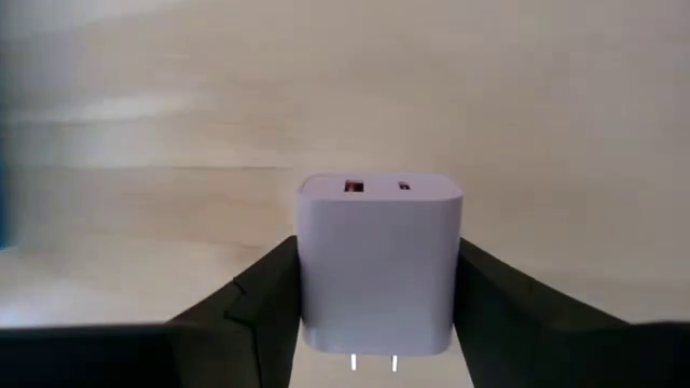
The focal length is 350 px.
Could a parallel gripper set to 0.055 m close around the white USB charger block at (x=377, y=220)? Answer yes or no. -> yes
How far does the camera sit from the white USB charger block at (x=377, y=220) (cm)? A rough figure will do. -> approx. 8 cm
